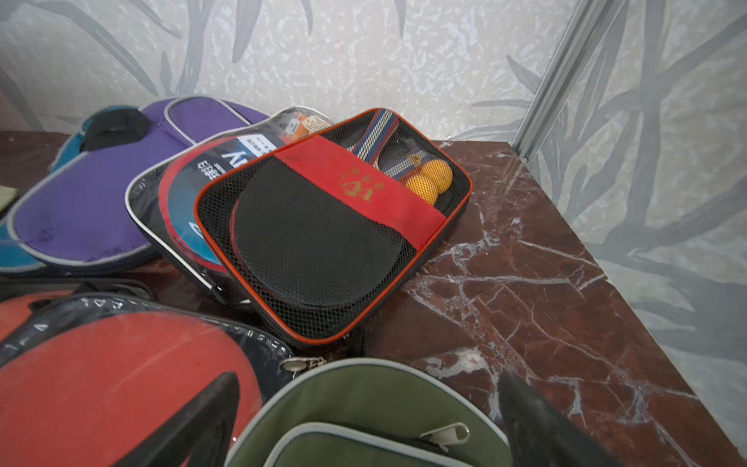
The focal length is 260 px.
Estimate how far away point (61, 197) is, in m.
0.23
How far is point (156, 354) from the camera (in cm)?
16.5
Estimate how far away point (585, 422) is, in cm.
19.4
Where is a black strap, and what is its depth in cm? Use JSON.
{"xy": [118, 127], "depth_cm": 27.8}
